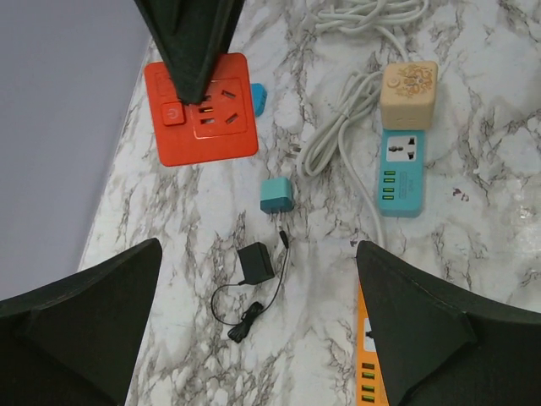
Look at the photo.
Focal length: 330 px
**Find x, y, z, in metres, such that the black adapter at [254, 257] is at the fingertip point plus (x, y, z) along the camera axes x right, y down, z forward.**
(-0.018, 0.049, 0.297)

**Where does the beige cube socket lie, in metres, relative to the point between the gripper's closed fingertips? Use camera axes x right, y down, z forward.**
(0.154, -0.150, 0.209)

